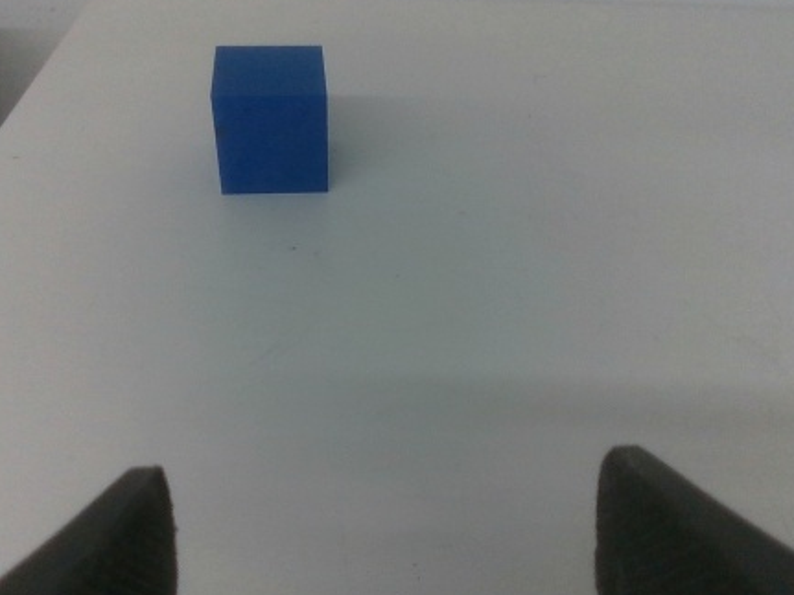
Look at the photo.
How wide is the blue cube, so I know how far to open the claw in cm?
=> I'd say 4.9 cm.
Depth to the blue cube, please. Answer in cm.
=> Looks like 37.5 cm.
